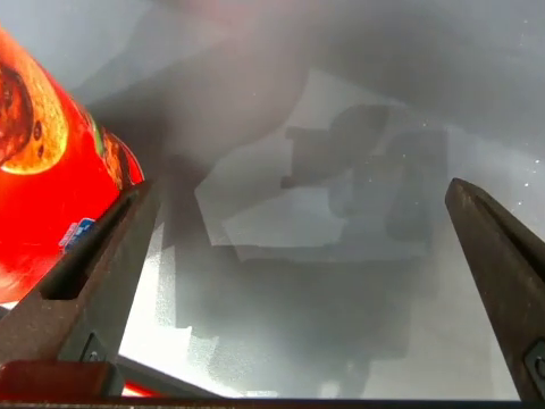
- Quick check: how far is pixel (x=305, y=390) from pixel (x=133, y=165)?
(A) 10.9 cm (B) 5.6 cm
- A
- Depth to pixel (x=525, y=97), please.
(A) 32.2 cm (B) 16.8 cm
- B
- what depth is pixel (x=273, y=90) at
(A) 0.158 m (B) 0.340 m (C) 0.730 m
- A
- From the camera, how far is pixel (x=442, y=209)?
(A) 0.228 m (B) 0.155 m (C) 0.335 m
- B
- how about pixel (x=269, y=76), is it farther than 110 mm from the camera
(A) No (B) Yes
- B
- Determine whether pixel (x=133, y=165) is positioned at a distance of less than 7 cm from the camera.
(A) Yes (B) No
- B
